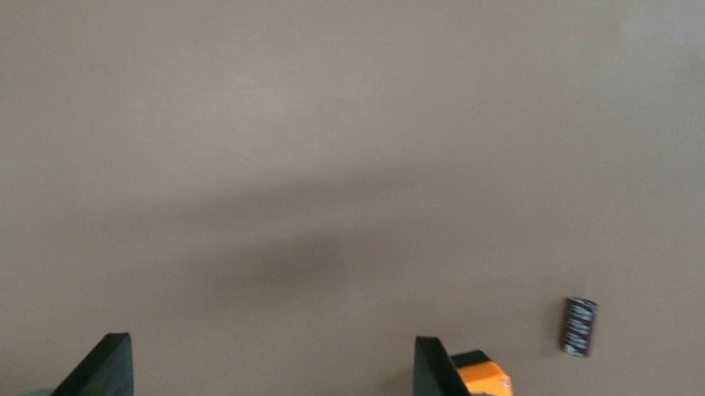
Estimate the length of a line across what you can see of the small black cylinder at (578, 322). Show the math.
True size ≈ 6.5 cm
Endpoints: (573, 356), (583, 299)
Apparent size = √((583 - 573)² + (356 - 299)²) = 58 px
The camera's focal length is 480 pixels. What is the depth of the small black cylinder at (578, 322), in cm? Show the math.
Distance from the camera = focal length × true size / apparent size = 480 × 6.5 / 58 = 53.8 cm
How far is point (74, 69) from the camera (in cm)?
50.0
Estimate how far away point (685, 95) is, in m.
0.548
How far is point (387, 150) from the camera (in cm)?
53.0
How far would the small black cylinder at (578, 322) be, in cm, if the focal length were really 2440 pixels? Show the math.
Distance from the camera = focal length × true size / apparent size = 2440 × 6.5 / 58 = 273.4 cm
